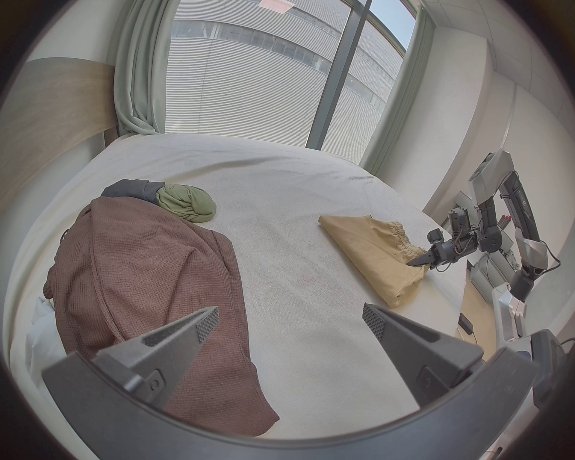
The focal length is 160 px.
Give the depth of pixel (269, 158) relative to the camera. 27.1 inches.
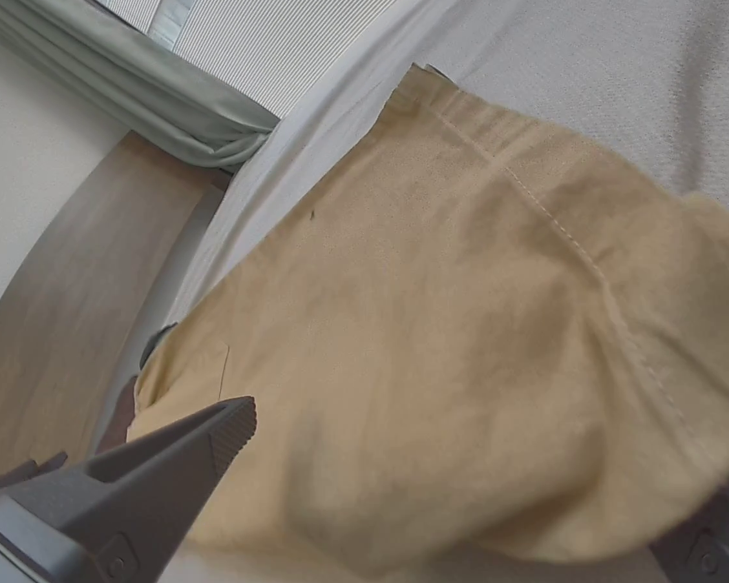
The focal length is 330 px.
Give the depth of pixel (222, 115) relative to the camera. 41.9 inches.
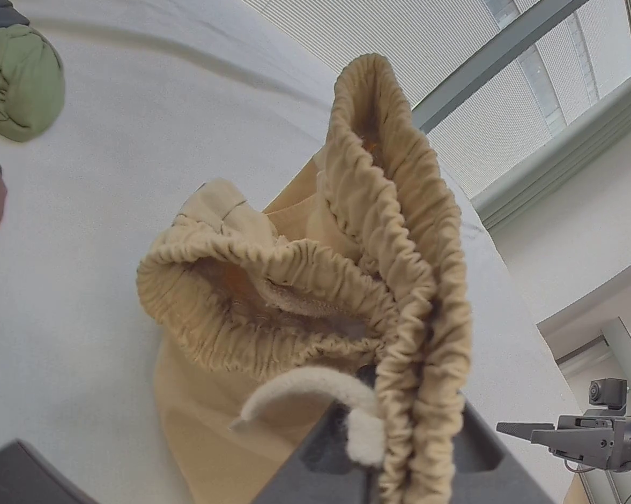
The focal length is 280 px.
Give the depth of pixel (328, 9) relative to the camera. 34.8 inches.
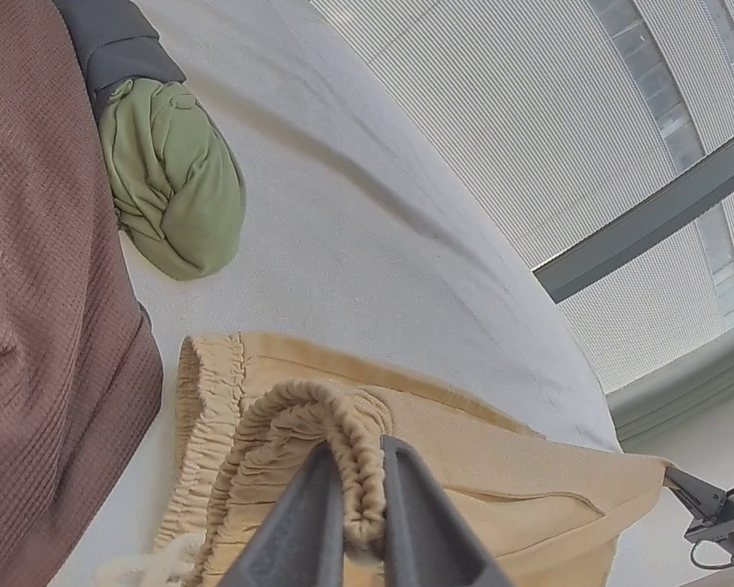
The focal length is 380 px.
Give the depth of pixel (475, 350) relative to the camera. 19.3 inches.
